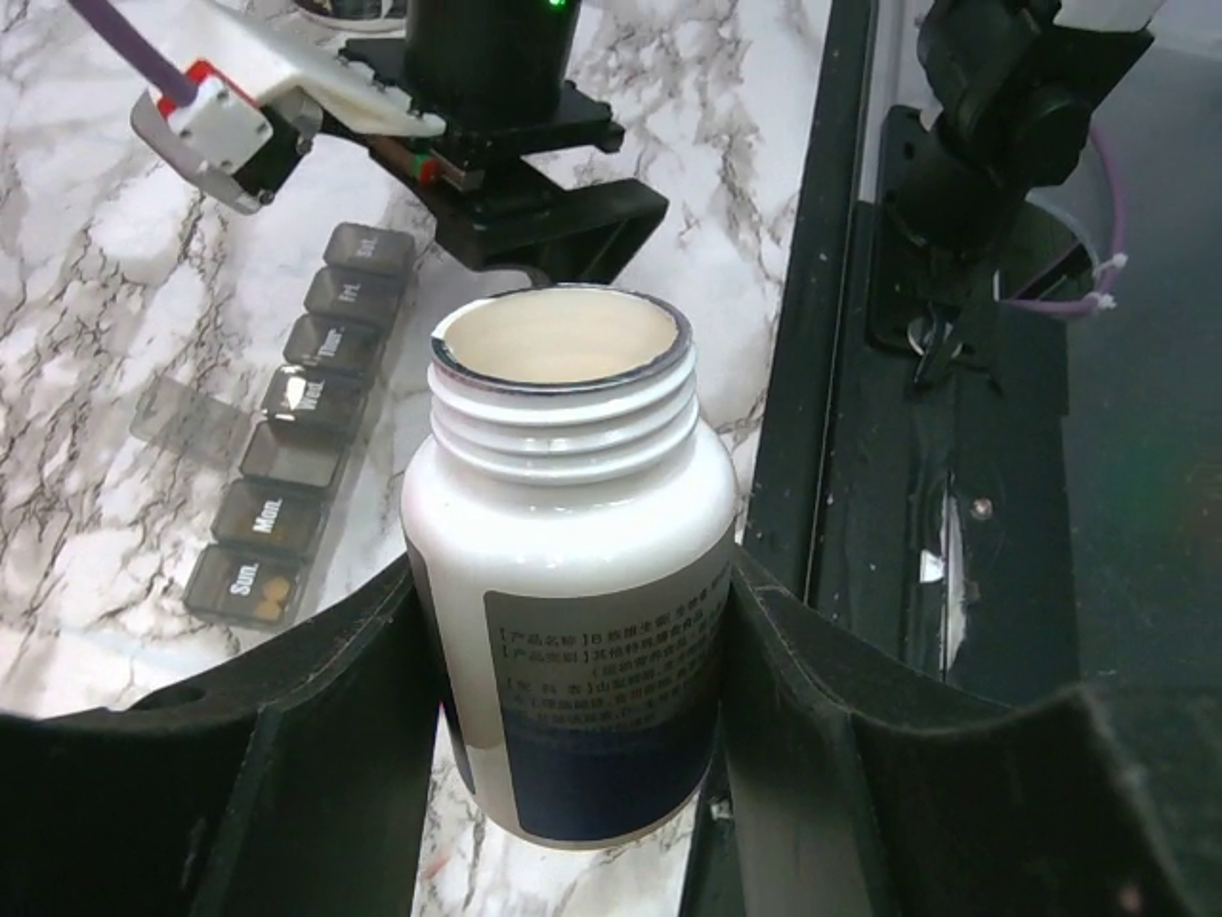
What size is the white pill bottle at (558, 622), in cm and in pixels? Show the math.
Physical span ≈ 8.9 cm
Edge pixels: (541, 842), (586, 286)
Span in the image = √((586 - 541)² + (842 - 286)²) = 558 px
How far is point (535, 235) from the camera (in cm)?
25.2
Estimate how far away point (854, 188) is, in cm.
46.1
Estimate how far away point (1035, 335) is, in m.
0.418
